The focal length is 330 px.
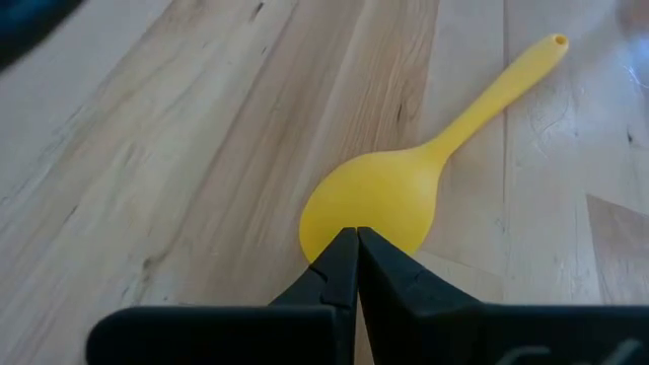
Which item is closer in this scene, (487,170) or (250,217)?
(250,217)

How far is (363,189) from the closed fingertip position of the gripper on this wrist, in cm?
2.1

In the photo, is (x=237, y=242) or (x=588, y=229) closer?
(x=237, y=242)

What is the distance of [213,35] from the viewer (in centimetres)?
14.5

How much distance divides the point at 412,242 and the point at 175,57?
0.121m

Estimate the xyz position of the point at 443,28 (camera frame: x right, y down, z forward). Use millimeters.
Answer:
(66, -88, 183)

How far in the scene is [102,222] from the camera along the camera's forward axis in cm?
10.3

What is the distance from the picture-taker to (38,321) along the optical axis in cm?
8.9

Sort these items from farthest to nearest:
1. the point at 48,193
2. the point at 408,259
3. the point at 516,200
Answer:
1. the point at 516,200
2. the point at 48,193
3. the point at 408,259

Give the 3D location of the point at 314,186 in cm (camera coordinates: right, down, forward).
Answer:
(-0.4, 0.0, 12.4)

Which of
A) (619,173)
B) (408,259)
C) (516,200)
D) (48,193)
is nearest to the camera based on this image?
(408,259)

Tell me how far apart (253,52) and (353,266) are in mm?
112

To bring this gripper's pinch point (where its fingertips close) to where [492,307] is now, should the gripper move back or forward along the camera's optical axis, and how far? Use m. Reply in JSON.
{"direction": "back", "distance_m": 0.073}

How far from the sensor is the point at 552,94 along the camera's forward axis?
0.586 ft

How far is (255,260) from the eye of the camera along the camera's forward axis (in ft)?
0.354

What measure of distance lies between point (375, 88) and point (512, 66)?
0.285 ft

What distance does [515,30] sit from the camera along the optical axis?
19.8 cm

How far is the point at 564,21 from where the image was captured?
0.214 meters

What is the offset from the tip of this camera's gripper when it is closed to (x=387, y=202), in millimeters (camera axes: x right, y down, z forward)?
(12, -13, 11)

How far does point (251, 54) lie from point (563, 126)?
161 millimetres

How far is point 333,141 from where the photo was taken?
5.29 inches

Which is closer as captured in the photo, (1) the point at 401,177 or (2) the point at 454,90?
(1) the point at 401,177

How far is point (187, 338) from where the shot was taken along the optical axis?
0.035 meters

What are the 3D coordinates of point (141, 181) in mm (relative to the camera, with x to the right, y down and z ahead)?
(-63, -1, 111)

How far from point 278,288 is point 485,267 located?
0.257ft

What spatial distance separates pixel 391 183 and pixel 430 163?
0.022 meters

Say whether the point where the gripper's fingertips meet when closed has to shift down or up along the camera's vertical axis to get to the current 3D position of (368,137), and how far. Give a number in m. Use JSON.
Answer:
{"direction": "up", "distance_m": 0.039}
